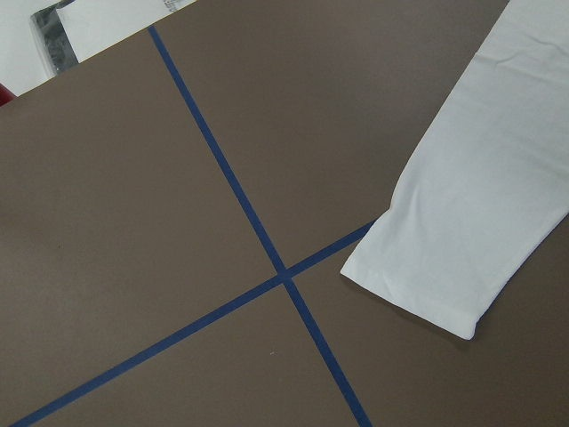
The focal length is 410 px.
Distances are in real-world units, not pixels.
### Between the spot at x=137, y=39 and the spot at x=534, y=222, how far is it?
about 526 mm

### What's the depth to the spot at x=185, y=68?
about 525 mm

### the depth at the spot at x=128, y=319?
about 423 mm

